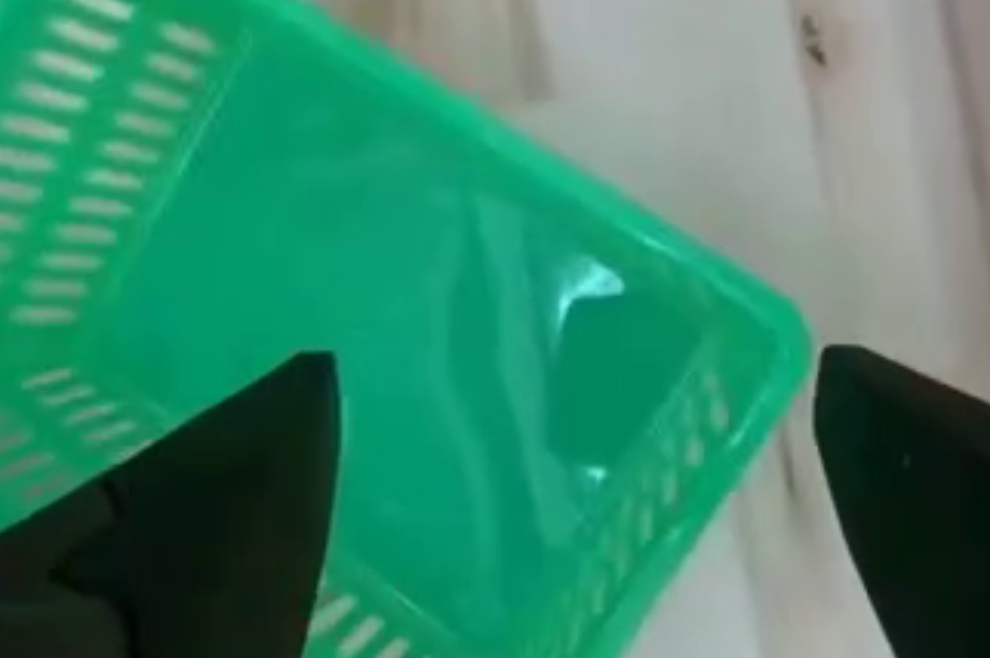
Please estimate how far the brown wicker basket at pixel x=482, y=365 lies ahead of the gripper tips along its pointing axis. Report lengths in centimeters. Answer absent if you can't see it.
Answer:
absent
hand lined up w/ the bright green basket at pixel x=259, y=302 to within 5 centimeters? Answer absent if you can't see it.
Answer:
no
